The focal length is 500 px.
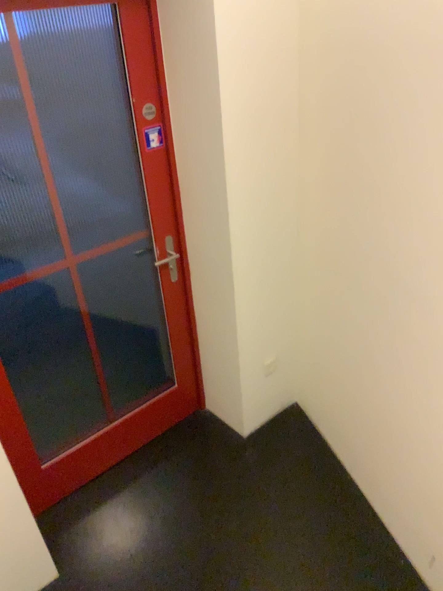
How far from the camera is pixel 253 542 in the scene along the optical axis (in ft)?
6.76

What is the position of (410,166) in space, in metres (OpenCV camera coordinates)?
(0.53, -0.34, 1.39)

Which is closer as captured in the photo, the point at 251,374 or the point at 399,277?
the point at 399,277

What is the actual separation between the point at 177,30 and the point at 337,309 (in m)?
1.21

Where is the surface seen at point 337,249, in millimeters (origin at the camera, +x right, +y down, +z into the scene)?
(451, -154, 1921)

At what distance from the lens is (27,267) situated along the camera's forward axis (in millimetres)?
3555

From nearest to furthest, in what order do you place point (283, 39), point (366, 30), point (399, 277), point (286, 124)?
point (366, 30) → point (399, 277) → point (283, 39) → point (286, 124)

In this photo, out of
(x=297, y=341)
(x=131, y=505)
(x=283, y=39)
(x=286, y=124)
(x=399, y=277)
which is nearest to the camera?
(x=399, y=277)

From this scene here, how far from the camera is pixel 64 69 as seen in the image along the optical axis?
8.57 feet

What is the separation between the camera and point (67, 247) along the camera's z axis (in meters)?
2.04

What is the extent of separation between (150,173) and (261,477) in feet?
4.85

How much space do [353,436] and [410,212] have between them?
1.12 m

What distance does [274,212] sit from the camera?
208 cm

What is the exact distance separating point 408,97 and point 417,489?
1.30m

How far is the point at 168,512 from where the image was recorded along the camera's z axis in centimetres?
221

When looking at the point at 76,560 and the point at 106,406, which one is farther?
the point at 106,406

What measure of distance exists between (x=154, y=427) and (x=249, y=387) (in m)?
0.56

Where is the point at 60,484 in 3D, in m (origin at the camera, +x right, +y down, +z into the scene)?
(-0.74, 0.90, 2.28)

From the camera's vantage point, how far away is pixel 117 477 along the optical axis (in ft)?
7.87

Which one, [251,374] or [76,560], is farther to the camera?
[251,374]

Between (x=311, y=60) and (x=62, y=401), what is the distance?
7.33ft

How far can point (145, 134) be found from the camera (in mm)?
2000

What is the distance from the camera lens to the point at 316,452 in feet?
8.00
